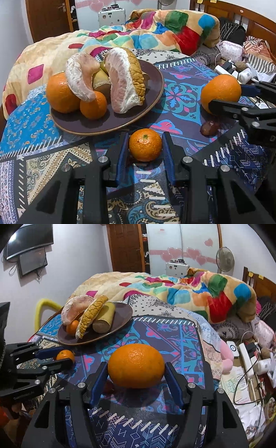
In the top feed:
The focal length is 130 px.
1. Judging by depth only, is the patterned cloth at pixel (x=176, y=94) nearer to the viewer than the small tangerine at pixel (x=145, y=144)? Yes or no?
No
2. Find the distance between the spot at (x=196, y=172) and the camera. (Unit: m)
0.062 m
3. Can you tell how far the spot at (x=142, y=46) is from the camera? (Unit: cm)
49.6 cm
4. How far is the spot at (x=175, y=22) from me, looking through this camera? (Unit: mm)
544 mm
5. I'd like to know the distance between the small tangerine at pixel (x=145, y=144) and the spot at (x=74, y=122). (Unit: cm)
10.5 cm
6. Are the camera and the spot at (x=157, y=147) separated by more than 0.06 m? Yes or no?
Yes
